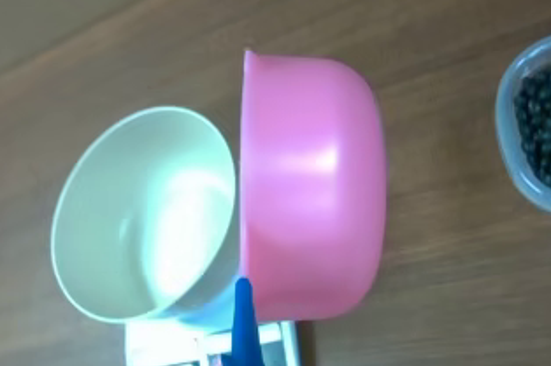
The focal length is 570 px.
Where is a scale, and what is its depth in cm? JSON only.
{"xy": [176, 352], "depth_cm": 46.0}
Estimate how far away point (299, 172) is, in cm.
13.7
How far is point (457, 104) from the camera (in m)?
0.432
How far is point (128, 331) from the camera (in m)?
0.489
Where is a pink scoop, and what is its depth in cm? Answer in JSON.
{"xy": [313, 137], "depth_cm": 14.0}
